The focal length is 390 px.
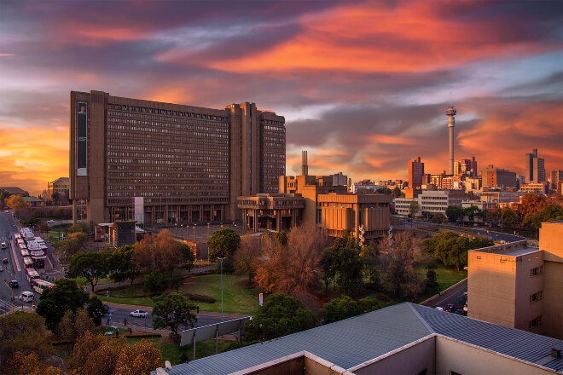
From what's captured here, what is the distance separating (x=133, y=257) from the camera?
59.4 metres

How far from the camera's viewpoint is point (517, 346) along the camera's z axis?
21.2 meters

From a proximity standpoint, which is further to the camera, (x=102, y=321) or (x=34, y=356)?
(x=102, y=321)

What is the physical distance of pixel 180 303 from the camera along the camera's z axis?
37.6 meters

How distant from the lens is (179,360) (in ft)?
114

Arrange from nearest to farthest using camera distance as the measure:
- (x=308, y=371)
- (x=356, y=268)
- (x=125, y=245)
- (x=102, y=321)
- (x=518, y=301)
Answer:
(x=308, y=371) < (x=518, y=301) < (x=102, y=321) < (x=356, y=268) < (x=125, y=245)

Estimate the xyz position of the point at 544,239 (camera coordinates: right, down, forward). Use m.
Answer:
(23.90, 4.76, 35.69)

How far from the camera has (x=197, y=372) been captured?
17.8m

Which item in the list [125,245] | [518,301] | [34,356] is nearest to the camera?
[34,356]

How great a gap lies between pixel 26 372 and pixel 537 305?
39.8 m

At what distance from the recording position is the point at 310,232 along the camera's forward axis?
69.0 meters

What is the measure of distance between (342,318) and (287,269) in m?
15.3

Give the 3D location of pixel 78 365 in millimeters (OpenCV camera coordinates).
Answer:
(-13677, 11957, 26422)

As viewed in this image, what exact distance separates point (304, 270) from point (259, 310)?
15.8 metres

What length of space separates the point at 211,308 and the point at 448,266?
46.5 meters

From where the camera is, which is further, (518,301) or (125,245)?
(125,245)

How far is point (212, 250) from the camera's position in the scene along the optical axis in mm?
68562

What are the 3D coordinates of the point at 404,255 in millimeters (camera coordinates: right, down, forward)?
(17014, 9361, 54250)

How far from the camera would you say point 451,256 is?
229 feet

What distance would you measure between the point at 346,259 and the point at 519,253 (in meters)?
21.5

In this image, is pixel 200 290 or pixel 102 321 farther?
pixel 200 290

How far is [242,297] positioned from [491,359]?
38205 millimetres

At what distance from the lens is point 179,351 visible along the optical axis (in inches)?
1442
